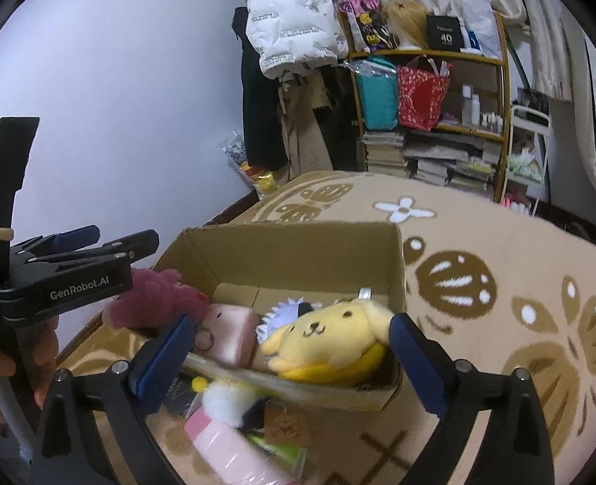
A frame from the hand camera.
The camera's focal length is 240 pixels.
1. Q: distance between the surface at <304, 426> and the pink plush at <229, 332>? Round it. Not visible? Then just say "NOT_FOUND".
0.12 m
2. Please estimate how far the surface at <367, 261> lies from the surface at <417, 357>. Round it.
0.17 m
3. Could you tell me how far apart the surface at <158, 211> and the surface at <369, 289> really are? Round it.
1.09 m
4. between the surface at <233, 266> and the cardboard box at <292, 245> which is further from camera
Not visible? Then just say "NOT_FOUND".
the surface at <233, 266>
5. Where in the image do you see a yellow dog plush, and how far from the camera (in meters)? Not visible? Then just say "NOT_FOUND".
<332, 336>, 0.15 m
